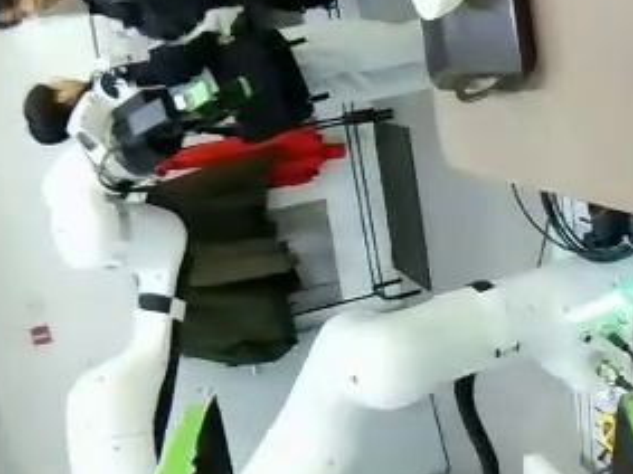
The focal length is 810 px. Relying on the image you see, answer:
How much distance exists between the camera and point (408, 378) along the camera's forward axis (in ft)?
2.716

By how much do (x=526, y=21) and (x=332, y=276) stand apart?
3204 mm

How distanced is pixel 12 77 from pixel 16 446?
1.923 m

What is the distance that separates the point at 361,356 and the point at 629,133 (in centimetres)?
34.8

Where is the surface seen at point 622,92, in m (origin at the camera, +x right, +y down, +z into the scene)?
(0.270, -0.127, 0.676)

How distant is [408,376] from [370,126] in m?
3.092

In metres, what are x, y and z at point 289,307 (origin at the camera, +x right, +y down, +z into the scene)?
(-0.120, 0.307, 3.532)

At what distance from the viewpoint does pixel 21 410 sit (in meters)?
4.067

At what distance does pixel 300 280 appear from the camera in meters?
3.953

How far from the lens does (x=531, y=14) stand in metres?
0.801

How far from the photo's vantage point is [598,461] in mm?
1148

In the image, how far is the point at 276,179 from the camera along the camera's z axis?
3.662 metres

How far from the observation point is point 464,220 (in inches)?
132.52

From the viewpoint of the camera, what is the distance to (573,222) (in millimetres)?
1019

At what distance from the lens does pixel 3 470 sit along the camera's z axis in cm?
410.2

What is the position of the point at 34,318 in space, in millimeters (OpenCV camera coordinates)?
(-1446, 422, 3987)
